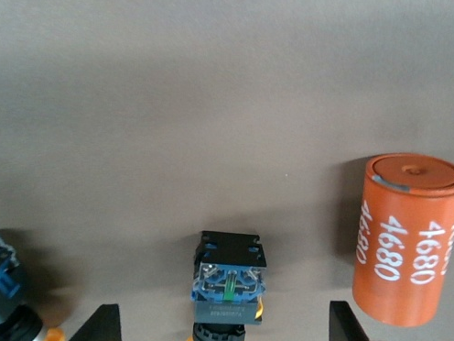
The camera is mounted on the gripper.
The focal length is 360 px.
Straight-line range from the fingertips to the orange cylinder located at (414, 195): 9.9 centimetres.
